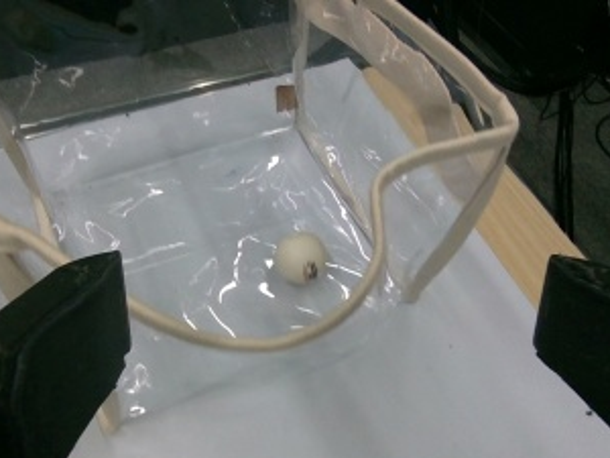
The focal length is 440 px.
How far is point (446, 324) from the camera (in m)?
0.34
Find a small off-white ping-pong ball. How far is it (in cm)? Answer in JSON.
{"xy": [299, 255], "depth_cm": 34.6}
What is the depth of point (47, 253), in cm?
12.0
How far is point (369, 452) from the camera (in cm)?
29.4
